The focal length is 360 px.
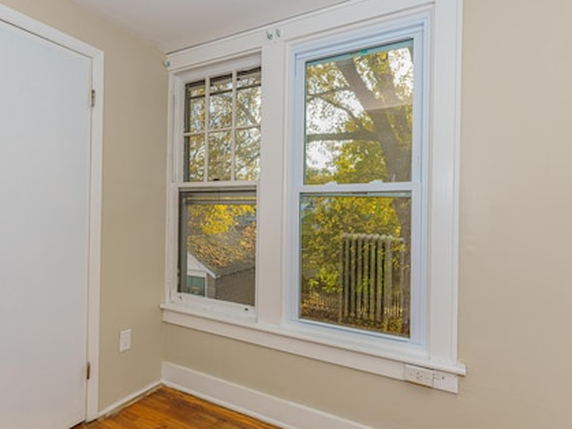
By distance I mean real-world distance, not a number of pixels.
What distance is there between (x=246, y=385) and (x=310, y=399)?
15.8 inches

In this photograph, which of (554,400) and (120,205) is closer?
(554,400)

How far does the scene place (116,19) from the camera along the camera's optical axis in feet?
6.43

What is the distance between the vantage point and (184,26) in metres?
2.08

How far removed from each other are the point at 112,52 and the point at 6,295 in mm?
1404

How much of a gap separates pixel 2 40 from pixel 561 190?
241cm

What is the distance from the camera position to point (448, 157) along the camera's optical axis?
1.69m

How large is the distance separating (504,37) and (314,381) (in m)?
1.82

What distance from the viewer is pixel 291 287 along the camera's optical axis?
206 centimetres

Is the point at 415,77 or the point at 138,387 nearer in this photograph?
the point at 415,77

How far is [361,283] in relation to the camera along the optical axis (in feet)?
6.33

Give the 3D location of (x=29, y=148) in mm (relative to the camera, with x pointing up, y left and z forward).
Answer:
(311, 1210, 1582)

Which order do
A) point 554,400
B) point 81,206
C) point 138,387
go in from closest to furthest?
1. point 554,400
2. point 81,206
3. point 138,387

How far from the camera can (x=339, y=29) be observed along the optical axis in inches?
74.8

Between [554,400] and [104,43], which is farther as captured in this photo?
[104,43]

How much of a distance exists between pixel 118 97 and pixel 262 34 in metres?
0.92

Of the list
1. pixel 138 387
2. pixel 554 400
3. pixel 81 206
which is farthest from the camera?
pixel 138 387

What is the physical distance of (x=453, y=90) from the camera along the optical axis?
5.48ft

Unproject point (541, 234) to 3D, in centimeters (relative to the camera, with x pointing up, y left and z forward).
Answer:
(-8, -100, 157)

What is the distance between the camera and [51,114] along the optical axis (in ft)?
5.48

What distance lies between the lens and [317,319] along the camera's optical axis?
6.66 ft

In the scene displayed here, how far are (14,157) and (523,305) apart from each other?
227cm

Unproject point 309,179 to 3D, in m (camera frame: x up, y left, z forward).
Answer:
(0.19, -0.12, 2.05)
